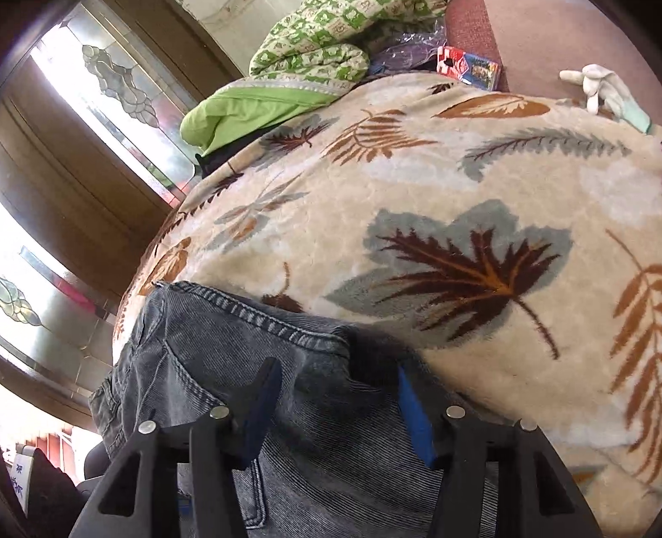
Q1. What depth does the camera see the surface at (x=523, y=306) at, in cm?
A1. ~11.3 cm.

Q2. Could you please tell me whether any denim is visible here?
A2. Yes, there is a dark grey denim garment in view.

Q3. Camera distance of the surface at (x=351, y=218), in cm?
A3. ~21.7 cm.

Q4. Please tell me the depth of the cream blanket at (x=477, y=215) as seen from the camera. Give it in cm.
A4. ~16.2 cm.

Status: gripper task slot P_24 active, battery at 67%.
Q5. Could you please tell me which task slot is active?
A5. P_24

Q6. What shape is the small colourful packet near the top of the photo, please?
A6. It is a rectangular box.

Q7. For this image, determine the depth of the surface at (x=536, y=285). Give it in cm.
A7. ~11.5 cm.

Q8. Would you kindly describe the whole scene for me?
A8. A dark garment lies in front of a cream blanket printed with autumn leaves, with black gripper jaws reaching in from the bottom edge. Behind it are a bright green and patterned cloth, a small colourful box and a white glove-like item. On the left is brown woodwork with decorative glass panels.

